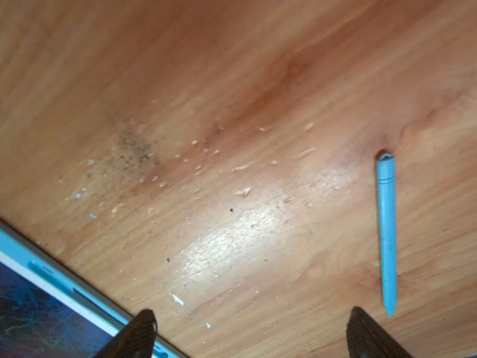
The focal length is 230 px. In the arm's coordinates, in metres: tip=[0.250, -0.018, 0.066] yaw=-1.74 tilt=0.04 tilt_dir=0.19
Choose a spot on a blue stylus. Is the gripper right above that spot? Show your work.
Blue stylus: pixel (386, 160)
Where the gripper would land: (256, 240)
Offset right in the picture ≈ 0.067 m
Offset up in the picture ≈ 0.051 m
Picture right, in the arm's axes = (cos(yaw), sin(yaw)) = (cos(-1.74), sin(-1.74)) = (-0.168, -0.986)
Picture up, in the arm's axes = (-sin(yaw), cos(yaw)) = (0.986, -0.168)
Move = offset right * picture right + offset up * picture up = 0.067 * (-0.168, -0.986) + 0.051 * (0.986, -0.168) = (0.039, -0.075) m
Target = tip + move = (0.250, -0.018) + (0.039, -0.075) = (0.289, -0.093) m
Distance to move = sqrt(0.039^2 + (-0.075)^2) = 0.085 m
Lined up (within 0.02 m)? 0.085 >= 0.02, so no
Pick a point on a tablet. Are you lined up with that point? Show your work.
Tablet: pixel (23, 322)
Where the gripper would land: (256, 240)
Offset right in the picture ≈ -0.180 m
Offset up in the picture ≈ -0.075 m
Picture right, in the arm's axes = (cos(yaw), sin(yaw)) = (cos(-1.74), sin(-1.74)) = (-0.168, -0.986)
Picture up, in the arm's axes = (-sin(yaw), cos(yaw)) = (0.986, -0.168)
Move = offset right * picture right + offset up * picture up = -0.180 * (-0.168, -0.986) + (-0.075) * (0.986, -0.168) = (-0.044, 0.190) m
Target = tip + move = (0.250, -0.018) + (-0.044, 0.190) = (0.206, 0.172) m
Distance to move = sqrt((-0.044)^2 + 0.190^2) = 0.195 m
Lined up (within 0.02 m)? 0.195 >= 0.02, so no
